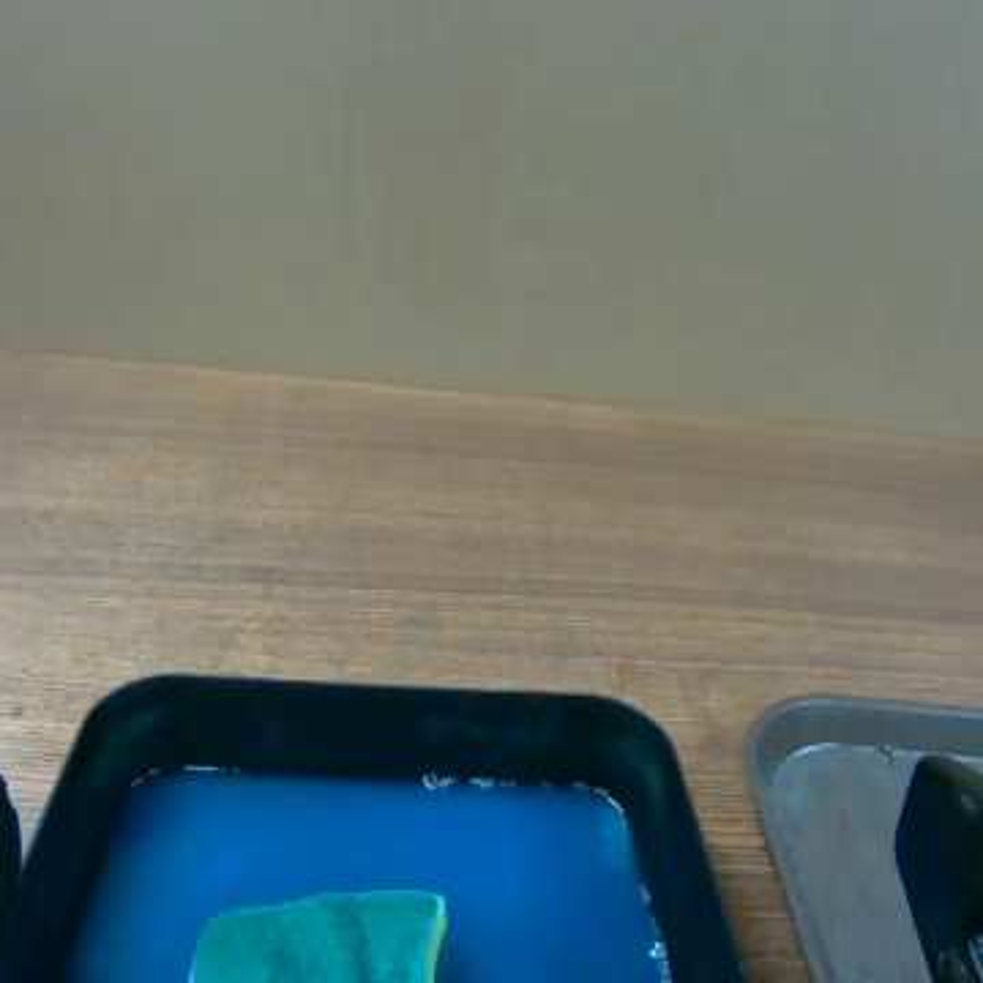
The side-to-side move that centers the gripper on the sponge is 0.034m left.
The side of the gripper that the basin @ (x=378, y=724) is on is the left.
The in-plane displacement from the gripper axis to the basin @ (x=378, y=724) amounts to 0.027m left and 0.128m down.
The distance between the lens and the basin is 0.297m.
